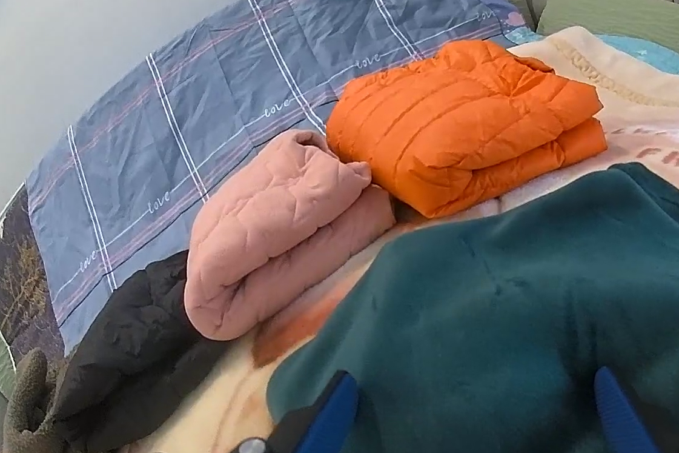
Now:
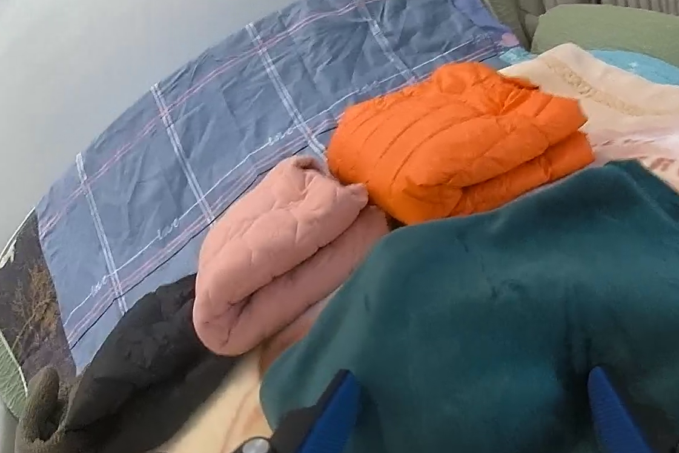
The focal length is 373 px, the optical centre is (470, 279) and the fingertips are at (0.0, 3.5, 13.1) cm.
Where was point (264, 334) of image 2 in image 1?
[259, 317]
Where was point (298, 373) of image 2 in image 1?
[306, 375]
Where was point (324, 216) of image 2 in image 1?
[324, 195]
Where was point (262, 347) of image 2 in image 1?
[257, 331]
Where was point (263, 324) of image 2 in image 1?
[258, 307]
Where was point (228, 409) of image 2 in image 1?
[220, 397]
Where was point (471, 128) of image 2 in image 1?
[482, 108]
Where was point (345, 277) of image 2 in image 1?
[347, 264]
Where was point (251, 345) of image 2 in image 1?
[245, 329]
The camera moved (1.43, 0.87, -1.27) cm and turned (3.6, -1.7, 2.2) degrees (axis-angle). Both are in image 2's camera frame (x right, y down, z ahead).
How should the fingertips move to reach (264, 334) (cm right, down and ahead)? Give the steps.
Same point in image 1: (259, 317)
Lens distortion: too large to triangulate
Estimated depth ≈ 31.0 cm
Right of the camera ≈ -19.3 cm
Down from the camera ≈ 5.2 cm
Offset = (right, down, depth) - fingertips = (-19.3, 5.2, 31.0) - (0.0, 3.5, 13.1) = (-19.3, 1.7, 17.9) cm
Between the fingers? no
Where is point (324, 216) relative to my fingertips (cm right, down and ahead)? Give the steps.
Same point in image 1: (324, 195)
Lens distortion: too large to triangulate
Estimated depth ≈ 31.7 cm
Right of the camera ≈ -13.2 cm
Down from the camera ≈ -5.7 cm
Offset = (right, down, depth) - fingertips = (-13.2, -5.7, 31.7) - (0.0, 3.5, 13.1) = (-13.2, -9.2, 18.6) cm
Between the fingers? no
